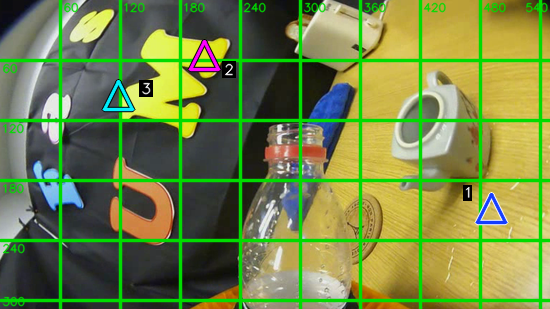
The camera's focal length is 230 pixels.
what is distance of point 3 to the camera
Estimated at 602 mm.
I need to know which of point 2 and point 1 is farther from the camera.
Point 2, it's more distant.
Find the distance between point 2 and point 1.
roughly 705 mm
